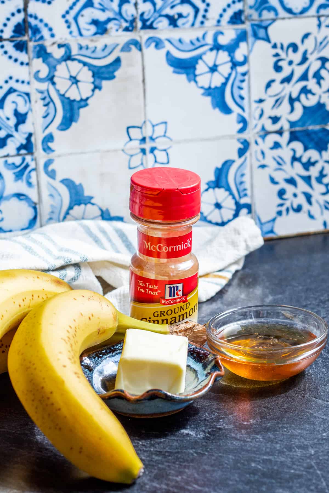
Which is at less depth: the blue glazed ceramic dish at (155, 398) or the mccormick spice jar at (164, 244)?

blue glazed ceramic dish

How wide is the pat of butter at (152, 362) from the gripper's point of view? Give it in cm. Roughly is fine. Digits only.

4

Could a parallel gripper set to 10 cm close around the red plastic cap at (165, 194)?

yes

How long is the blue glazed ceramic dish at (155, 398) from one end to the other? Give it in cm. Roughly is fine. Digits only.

8

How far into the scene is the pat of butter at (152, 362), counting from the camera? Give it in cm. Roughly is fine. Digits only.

49

